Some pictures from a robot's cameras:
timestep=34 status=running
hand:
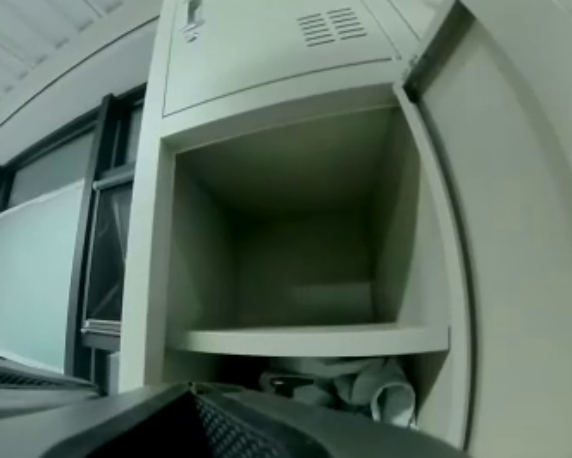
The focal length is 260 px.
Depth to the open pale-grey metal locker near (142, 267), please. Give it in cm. The distance from the camera to the open pale-grey metal locker near (142, 267) is 20.7 cm.
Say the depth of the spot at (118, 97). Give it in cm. The distance between the lens and the spot at (118, 97) is 137.6 cm.
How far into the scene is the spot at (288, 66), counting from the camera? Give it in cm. The z-distance from the camera to the spot at (288, 66) is 25.4 cm.
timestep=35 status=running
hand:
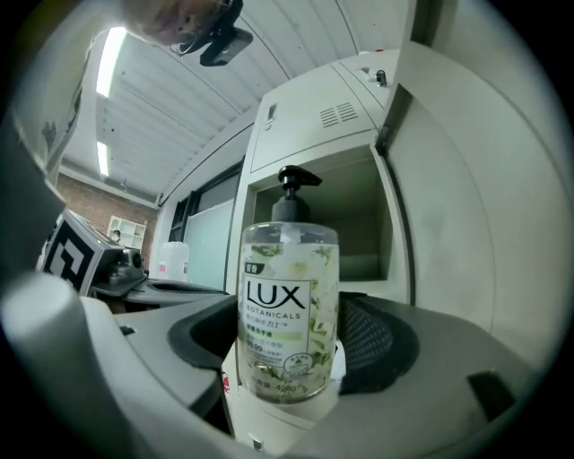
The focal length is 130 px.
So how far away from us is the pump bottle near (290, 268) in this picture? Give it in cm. From the viewpoint of this photo, the pump bottle near (290, 268) is 6.2 cm away.
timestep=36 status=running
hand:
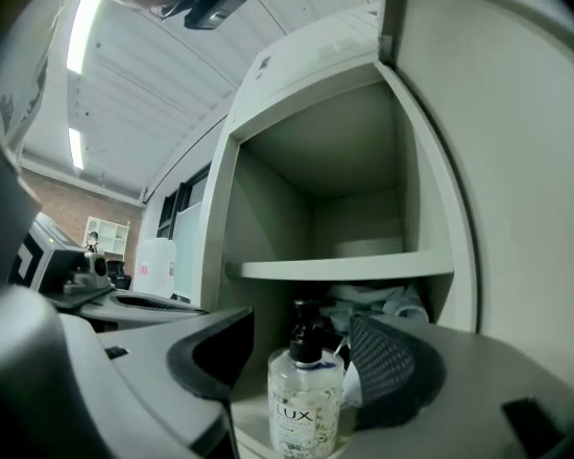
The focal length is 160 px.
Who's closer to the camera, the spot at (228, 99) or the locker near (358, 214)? Of the spot at (228, 99) and the locker near (358, 214), the shallower in depth is the locker near (358, 214).
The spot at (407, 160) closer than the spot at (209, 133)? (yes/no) Yes.
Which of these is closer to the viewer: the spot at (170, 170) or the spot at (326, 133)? Measured from the camera, the closer of the spot at (170, 170) and the spot at (326, 133) is the spot at (326, 133).
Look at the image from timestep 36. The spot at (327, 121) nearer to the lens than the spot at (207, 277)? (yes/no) No.
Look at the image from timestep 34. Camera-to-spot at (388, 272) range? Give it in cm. The distance from the camera to the spot at (388, 272) is 43.2 cm.
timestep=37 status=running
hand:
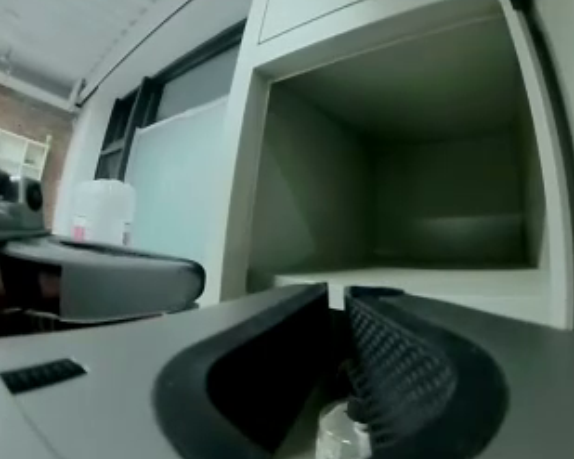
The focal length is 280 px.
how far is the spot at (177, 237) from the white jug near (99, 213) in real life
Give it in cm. Straight-line distance, the white jug near (99, 213) to the spot at (177, 237): 65.4 cm.
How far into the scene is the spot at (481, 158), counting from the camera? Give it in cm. In camera coordinates, the spot at (481, 158) has a depth of 43.3 cm.
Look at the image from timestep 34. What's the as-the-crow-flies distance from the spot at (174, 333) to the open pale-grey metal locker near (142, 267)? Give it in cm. Measured in 3D, the distance from the spot at (174, 333) to the open pale-grey metal locker near (142, 267) is 8.4 cm.
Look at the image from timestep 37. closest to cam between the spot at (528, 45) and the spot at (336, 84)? The spot at (528, 45) and the spot at (336, 84) differ in depth, and the closer of them is the spot at (528, 45).
